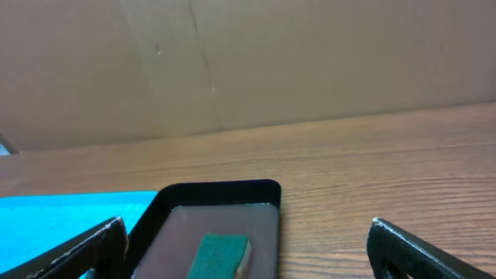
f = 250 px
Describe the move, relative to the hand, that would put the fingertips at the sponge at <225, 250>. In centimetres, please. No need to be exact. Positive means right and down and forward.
[-2, 15, 13]

